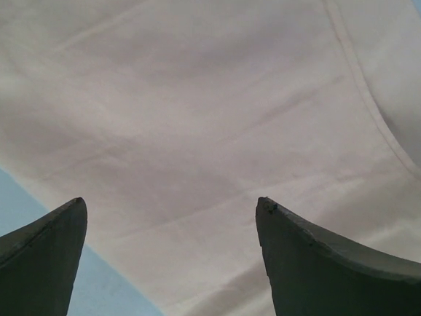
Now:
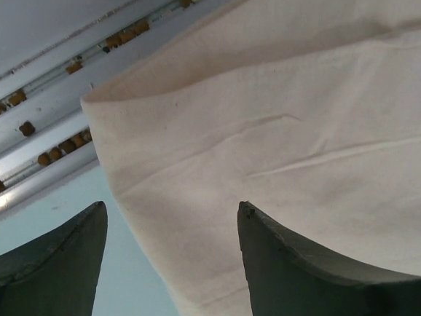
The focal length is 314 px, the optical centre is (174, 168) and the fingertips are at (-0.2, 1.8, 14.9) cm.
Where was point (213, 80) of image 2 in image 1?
out of view
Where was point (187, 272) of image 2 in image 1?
[15, 153]
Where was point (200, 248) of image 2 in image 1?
[24, 131]
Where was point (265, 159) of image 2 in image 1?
[51, 36]
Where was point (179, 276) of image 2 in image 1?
[8, 157]
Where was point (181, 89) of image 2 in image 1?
out of view
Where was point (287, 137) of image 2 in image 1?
[64, 10]
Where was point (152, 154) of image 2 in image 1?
out of view
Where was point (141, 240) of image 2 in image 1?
out of view
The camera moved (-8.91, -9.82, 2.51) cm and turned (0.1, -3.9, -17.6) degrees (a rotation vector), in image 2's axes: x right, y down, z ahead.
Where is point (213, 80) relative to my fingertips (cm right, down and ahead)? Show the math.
In image 1: out of view, so can't triangulate
Depth: about 15.9 cm
Right of the camera = (x - centre x) * depth / focal length = (213 - 174) * 15.9 / 314 = 2.0 cm
Down from the camera = (y - centre y) * depth / focal length = (80 - 168) * 15.9 / 314 = -4.5 cm
Offset = (right, down, depth) - fingertips = (2.0, -4.5, 15.9) - (-0.2, 1.8, 14.9) = (2.2, -6.3, 1.0) cm
Between the fingers? no
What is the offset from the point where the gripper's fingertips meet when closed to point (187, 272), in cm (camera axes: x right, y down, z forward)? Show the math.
In image 1: (15, 153)
Lens distortion: small
Without the rotation = (15, 153) rotated by (-0.1, 3.9, 17.6) degrees = (52, 111)
Disparity in y = 111 - 272 = -161 px
Pixels from centre = 111 - 168 = -57 px
Depth = (focal length * move down - pixels from centre * move ahead) / disparity = (314 * (-9.82) - (-57) * 2.51) / (-161) = (-3083.48 - (-143.07)) / (-161) = -2940.41 / (-161) = 18.3 cm
Right of the camera = (x - centre x) * depth / focal length = (187 - 174) * 18.3 / 314 = 0.8 cm
Down from the camera = (y - centre y) * depth / focal length = (272 - 168) * 18.3 / 314 = 6.1 cm
Offset = (right, down, depth) - fingertips = (0.8, 6.1, 18.3) - (-0.2, 1.8, 14.9) = (1.0, 4.3, 3.4) cm
Between the fingers? no
